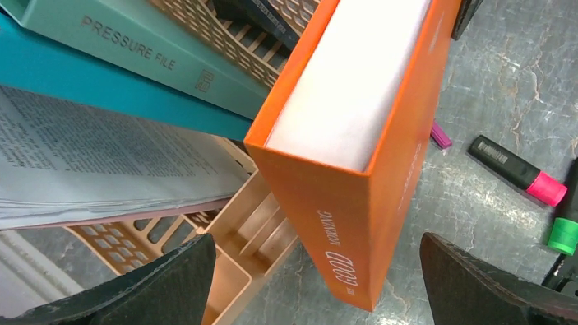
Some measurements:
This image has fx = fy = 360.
In standard pixel coordinates, does the orange book seen at <341, 193> have a larger x-coordinate than the pink-ended marker seen at <446, 143>?
no

If the pink-ended marker seen at <446, 143> and the orange book seen at <341, 193> were slid sideways until both sat on one line of sight from the camera, which would block the view of the other, the pink-ended marker seen at <446, 143> or the orange book seen at <341, 193>?
the orange book

Taking the top-left corner as the origin, which would have the maximum y pixel coordinate, the orange book seen at <341, 193> or the pink-ended marker seen at <446, 143>?
the orange book

Leaving out the nearer of the orange book seen at <341, 193> and the pink-ended marker seen at <446, 143> to the camera, is the orange book seen at <341, 193> the one left?
no

Should the camera swing right or left to carry the pink-ended marker seen at <446, 143> away from the centre of the view?
left

